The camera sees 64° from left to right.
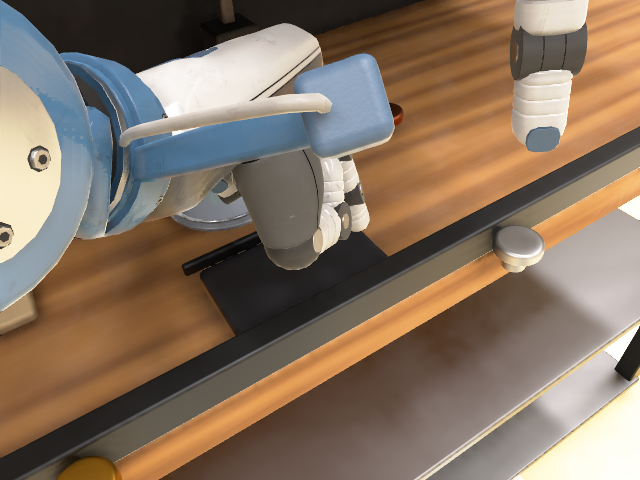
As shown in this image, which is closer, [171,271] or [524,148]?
[171,271]

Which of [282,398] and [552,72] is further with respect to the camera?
[282,398]

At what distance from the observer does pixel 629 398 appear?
128.1 cm

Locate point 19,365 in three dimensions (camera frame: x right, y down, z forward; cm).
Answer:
(-23.0, 9.6, 39.1)

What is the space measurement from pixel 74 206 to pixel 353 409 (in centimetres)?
73.0

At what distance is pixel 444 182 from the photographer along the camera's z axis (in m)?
0.516

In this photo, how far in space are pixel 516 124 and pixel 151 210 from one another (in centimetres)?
15.7

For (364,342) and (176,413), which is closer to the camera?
(176,413)

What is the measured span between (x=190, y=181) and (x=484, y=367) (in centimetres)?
75.5

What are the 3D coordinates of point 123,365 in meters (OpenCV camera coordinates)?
(-0.148, 0.094, 0.384)

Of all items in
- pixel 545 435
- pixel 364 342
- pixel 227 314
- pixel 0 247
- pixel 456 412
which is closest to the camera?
pixel 0 247

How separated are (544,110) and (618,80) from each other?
53.1 centimetres

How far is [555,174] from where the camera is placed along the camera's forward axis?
0.457m

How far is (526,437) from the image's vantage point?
115.6 centimetres

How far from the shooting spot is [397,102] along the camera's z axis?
63.9cm

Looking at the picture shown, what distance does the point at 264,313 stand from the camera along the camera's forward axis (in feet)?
1.256

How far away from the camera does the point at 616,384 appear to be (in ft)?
4.046

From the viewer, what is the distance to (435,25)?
2.636 feet

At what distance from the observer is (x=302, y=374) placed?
390 millimetres

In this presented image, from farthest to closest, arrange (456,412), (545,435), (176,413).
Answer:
(545,435)
(456,412)
(176,413)

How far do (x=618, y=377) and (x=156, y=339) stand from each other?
1230 mm

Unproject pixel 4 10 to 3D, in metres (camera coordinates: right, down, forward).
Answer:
(-0.069, -0.050, 0.112)

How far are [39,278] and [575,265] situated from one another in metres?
1.026
